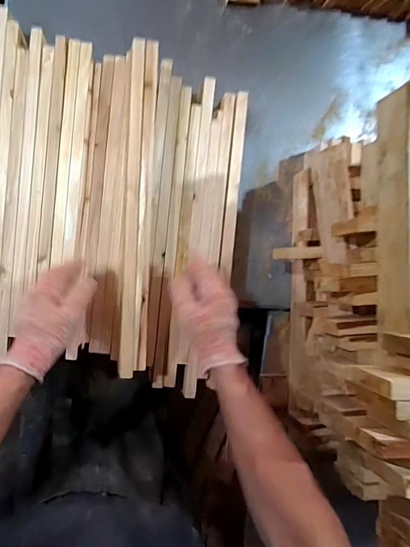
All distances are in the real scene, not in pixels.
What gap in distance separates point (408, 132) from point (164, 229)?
350 mm

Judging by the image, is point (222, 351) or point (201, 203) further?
point (201, 203)

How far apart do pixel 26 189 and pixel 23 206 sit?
0.090 feet

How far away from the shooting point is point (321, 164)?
583 millimetres

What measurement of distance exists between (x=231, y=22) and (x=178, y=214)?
0.381 metres

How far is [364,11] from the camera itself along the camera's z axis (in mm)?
757

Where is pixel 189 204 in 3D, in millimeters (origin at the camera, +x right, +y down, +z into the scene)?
(-32, -117, 633)

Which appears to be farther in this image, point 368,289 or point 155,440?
point 155,440

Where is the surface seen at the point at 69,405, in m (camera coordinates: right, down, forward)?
(-0.258, 0.245, 0.679)

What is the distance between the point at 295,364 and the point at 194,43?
0.611m

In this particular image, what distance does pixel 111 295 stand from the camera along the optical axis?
23.66 inches

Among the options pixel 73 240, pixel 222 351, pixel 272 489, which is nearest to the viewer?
pixel 272 489

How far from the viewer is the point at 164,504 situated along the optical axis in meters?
0.518

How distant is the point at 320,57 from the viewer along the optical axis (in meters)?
0.749

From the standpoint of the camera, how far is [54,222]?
1.908 ft

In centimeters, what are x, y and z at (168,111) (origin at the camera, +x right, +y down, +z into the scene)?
(-6.5, -27.0, 62.0)

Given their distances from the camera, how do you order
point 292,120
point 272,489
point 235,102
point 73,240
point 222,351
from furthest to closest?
point 292,120
point 235,102
point 73,240
point 222,351
point 272,489

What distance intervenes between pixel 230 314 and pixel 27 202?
0.362 m

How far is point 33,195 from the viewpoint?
571 millimetres

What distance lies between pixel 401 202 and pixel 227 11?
1.629ft

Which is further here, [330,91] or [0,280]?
[330,91]

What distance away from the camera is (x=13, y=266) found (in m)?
0.564

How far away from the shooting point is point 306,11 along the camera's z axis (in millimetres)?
745
